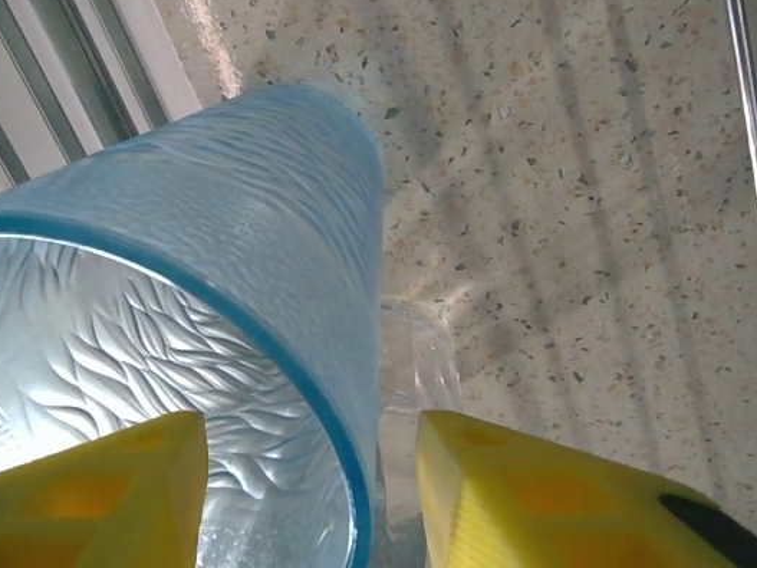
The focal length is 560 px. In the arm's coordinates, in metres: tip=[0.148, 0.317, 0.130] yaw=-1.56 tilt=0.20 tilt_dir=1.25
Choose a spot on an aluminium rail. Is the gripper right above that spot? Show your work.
Aluminium rail: at (28, 36)
Where the gripper would land: (369, 197)
Offset right in the picture ≈ -0.126 m
Offset up in the picture ≈ 0.055 m
Picture right, in the arm's axes = (cos(yaw), sin(yaw)) = (cos(-1.56), sin(-1.56)) = (0.011, -1.000)
Picture up, in the arm's axes = (-sin(yaw), cos(yaw)) = (1.000, 0.011)
Move = offset right × picture right + offset up × picture up = -0.126 × (0.011, -1.000) + 0.055 × (1.000, 0.011) = (0.054, 0.127) m
Target = tip + move = (0.148, 0.317) + (0.054, 0.127) = (0.202, 0.444) m
Length of the move = √(0.054² + 0.127²) = 0.138 m
Lined up (within 0.02 m)? 0.138 ≥ 0.02, so no
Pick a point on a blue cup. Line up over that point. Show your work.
Blue cup: at (200, 266)
Where the gripper would land: (369, 197)
Offset right in the picture ≈ -0.010 m
Offset up in the picture ≈ 0.039 m, after correcting for the viewing angle (in raw pixels, the point is below the landing spot)
Picture right, in the arm's axes = (cos(yaw), sin(yaw)) = (cos(-1.56), sin(-1.56)) = (0.011, -1.000)
Picture up, in the arm's axes = (-sin(yaw), cos(yaw)) = (1.000, 0.011)
Move = offset right × picture right + offset up × picture up = -0.010 × (0.011, -1.000) + 0.039 × (1.000, 0.011) = (0.039, 0.010) m
Target = tip + move = (0.148, 0.317) + (0.039, 0.010) = (0.187, 0.327) m
Length of the move = √(0.039² + 0.010²) = 0.040 m
Lined up to begin with (within 0.02 m)? 0.040 ≥ 0.02, so no
